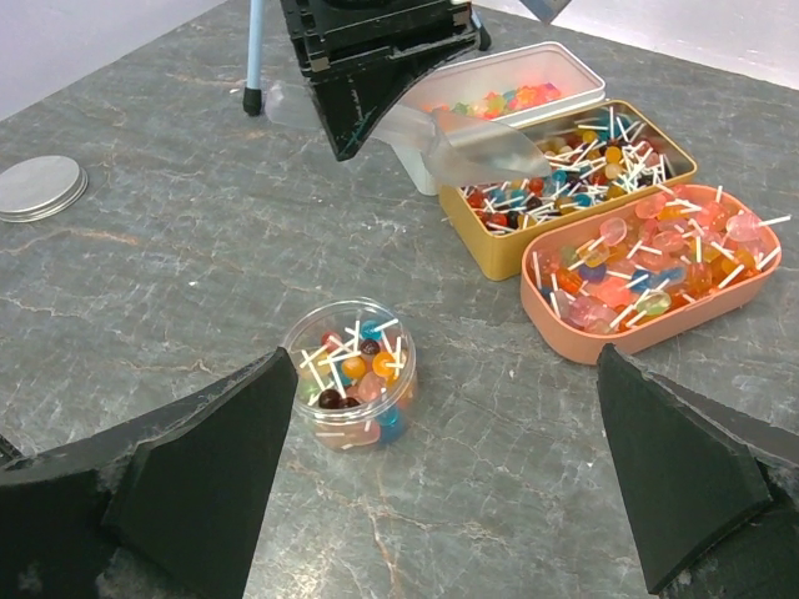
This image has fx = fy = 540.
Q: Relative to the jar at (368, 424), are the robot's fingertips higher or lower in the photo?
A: higher
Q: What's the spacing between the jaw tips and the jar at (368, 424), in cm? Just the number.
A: 18.7
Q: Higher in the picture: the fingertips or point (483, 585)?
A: the fingertips
